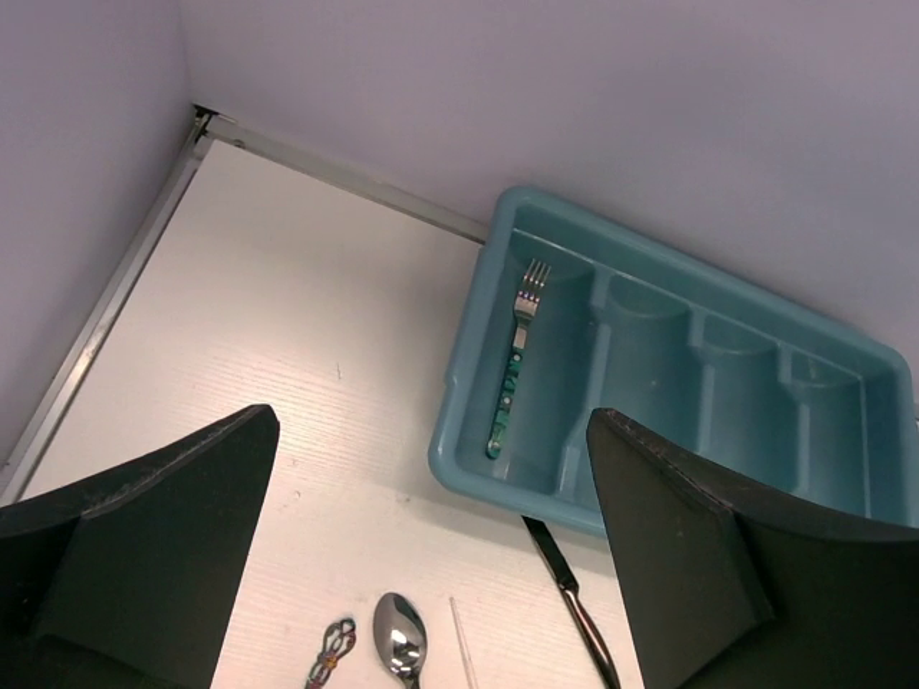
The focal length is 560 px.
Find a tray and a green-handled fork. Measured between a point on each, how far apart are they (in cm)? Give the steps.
Tray: pixel (754, 381), depth ~ 63.5 cm
Green-handled fork: pixel (534, 279), depth ~ 59.4 cm
Gap in the image plane ~ 28.0 cm
Depth gap = 63.5 - 59.4 = 4.1 cm
Total distance = sqrt(gap in the image plane**2 + depth gap**2) = sqrt(28.0**2 + 4.1**2) = 28.3 cm
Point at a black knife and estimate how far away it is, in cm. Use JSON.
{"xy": [547, 546], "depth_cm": 52.7}
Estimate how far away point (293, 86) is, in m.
0.516
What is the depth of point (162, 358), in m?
0.484
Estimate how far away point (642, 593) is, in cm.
11.1
